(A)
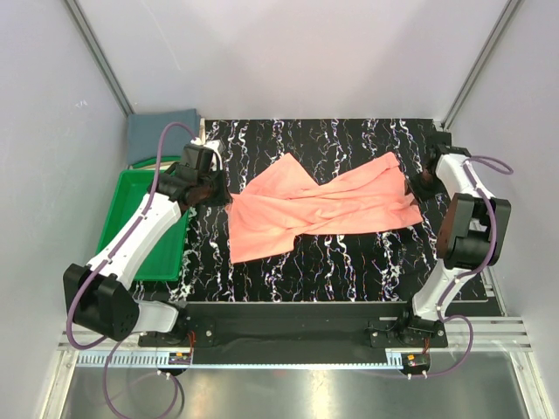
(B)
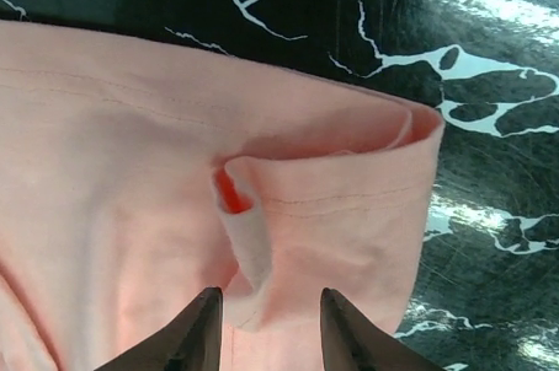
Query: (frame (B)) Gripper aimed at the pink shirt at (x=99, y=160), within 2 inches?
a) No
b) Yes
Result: a) No
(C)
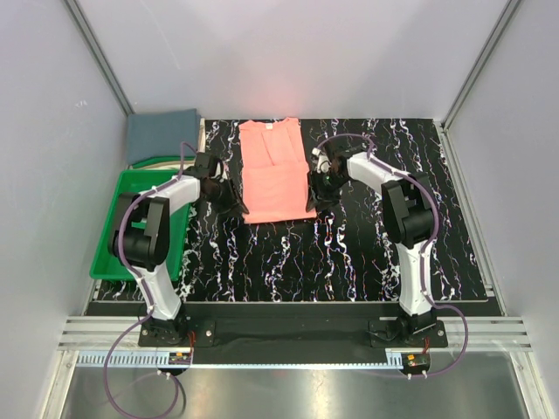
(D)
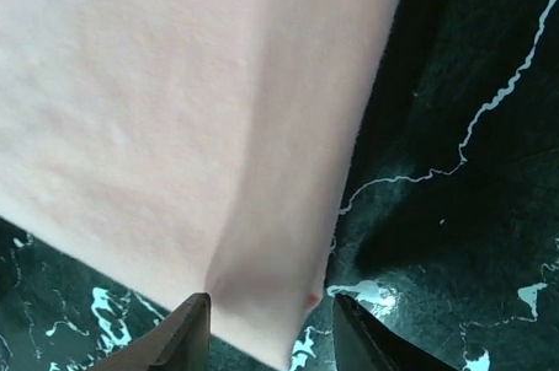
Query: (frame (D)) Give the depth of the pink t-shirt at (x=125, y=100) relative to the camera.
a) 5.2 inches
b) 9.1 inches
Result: a) 5.2 inches
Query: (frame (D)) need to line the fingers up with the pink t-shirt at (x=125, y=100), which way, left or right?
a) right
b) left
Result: b) left
